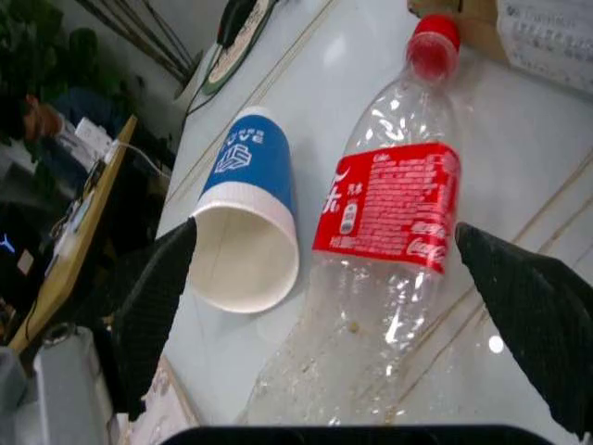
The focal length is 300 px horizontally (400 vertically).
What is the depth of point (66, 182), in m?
2.00
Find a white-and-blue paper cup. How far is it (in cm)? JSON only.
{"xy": [244, 269], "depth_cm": 23.8}
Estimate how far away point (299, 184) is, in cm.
26.7
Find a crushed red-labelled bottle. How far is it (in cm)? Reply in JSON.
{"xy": [390, 206], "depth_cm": 14.1}
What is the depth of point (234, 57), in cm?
54.6
